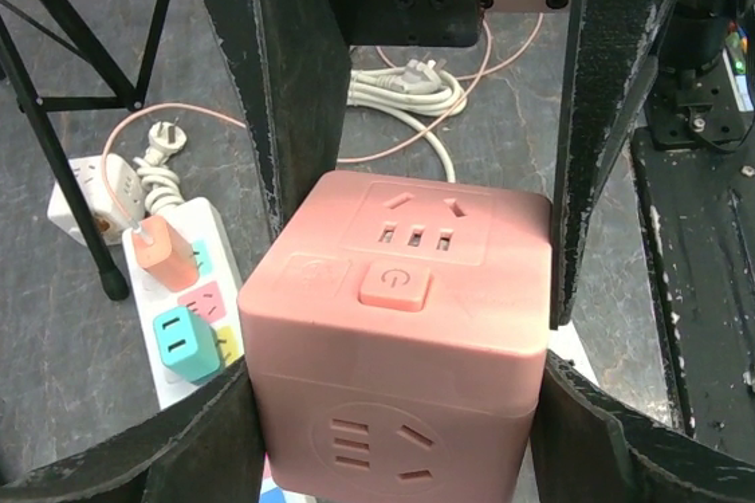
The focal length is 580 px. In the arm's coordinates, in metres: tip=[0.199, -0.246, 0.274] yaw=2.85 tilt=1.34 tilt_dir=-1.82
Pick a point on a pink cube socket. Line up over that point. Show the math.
Pink cube socket: at (401, 282)
Going straight down, the gripper lands at: (401, 362)
Error right in the image ≈ 0.009 m
Error up in the image ≈ 0.002 m
Image right, in the arm's axes = (cos(yaw), sin(yaw)) = (cos(2.85), sin(2.85)) = (-0.958, 0.287)
Image up, in the arm's axes = (-sin(yaw), cos(yaw)) = (-0.287, -0.958)
Move = error right · image right + error up · image up = 0.009 · (-0.958, 0.287) + 0.002 · (-0.287, -0.958) = (-0.009, 0.001) m
Goal = tip + move = (0.199, -0.246) + (-0.009, 0.001) = (0.190, -0.245) m
Length of the move = √((-0.009)² + 0.001²) = 0.009 m
Lined up before moving (within 0.02 m)? 0.009 < 0.02, so yes
